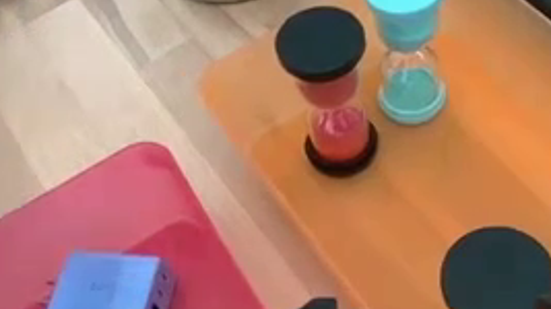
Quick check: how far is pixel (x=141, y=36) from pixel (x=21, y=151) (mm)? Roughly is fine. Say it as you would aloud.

one hundred twenty-two millimetres

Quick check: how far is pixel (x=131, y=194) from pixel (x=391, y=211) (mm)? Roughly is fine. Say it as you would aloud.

one hundred fifty-one millimetres

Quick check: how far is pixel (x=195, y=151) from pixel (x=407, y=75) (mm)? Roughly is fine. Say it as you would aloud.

one hundred forty-nine millimetres

